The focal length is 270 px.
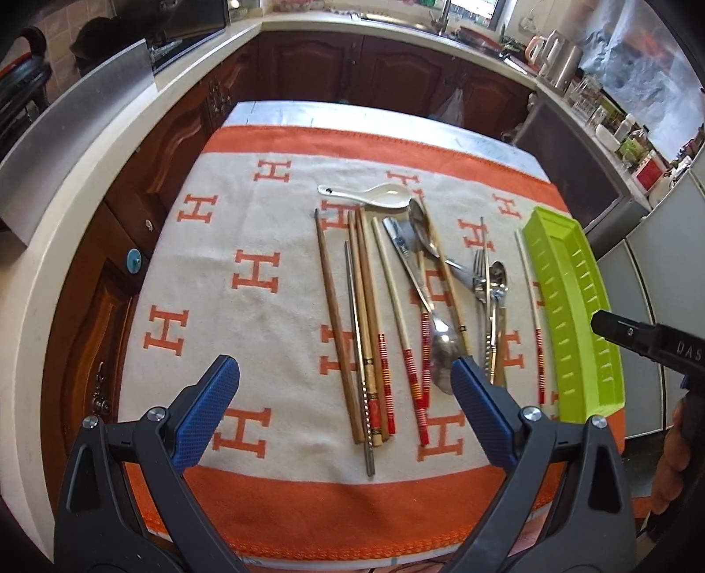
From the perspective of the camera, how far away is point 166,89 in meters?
0.265

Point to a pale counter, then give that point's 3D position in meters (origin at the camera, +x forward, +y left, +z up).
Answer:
(132, 132), at (0.228, 0.272, 0.184)

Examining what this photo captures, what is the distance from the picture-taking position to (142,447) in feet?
0.156

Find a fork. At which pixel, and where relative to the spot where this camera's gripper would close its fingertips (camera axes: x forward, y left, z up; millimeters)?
(479, 276), offset (146, -149, 36)

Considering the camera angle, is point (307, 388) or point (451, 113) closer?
point (307, 388)

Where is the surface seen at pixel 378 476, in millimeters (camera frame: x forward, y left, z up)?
(180, -27, -166)

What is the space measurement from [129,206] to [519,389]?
537mm

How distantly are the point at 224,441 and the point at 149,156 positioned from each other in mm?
396

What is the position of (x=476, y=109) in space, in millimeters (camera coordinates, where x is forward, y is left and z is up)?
(860, -538, 686)

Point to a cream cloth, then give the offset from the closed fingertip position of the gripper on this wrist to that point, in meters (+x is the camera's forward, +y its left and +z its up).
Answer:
(265, 318), offset (0.104, 0.072, -0.002)

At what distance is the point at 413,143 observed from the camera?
39.5cm

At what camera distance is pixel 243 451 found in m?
0.177

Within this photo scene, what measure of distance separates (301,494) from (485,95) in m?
1.249

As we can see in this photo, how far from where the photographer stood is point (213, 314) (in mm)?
228

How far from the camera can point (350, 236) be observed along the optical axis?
0.944ft

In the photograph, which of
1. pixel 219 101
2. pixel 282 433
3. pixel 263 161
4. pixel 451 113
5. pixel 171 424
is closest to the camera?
pixel 171 424

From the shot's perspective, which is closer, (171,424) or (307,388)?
(171,424)

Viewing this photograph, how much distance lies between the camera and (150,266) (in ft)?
0.788

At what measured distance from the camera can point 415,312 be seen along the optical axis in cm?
25.7

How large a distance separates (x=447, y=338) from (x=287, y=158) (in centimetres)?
29.5
